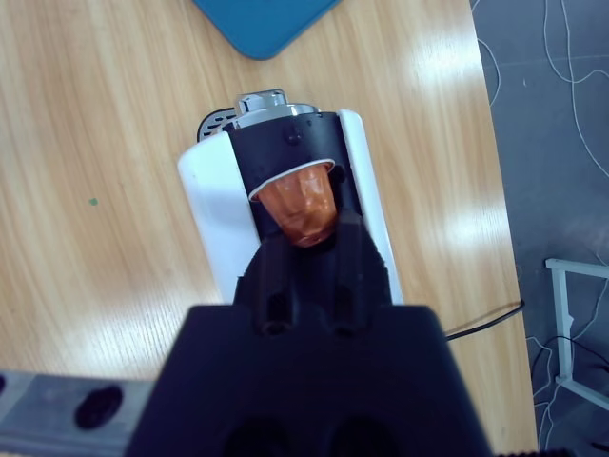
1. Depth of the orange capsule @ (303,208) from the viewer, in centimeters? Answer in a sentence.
The distance from the camera to the orange capsule @ (303,208) is 10.3 cm.
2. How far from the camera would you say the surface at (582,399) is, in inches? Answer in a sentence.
The range from the camera to the surface at (582,399) is 66.0 in.
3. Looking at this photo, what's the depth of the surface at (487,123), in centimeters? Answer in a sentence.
The distance from the camera to the surface at (487,123) is 41.0 cm.
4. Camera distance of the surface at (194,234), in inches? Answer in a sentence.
In camera coordinates, the surface at (194,234) has a depth of 12.3 in.
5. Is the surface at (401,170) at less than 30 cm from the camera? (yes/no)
No
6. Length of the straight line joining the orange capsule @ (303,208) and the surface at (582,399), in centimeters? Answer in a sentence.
The direct distance between the orange capsule @ (303,208) and the surface at (582,399) works out to 250.6 cm.
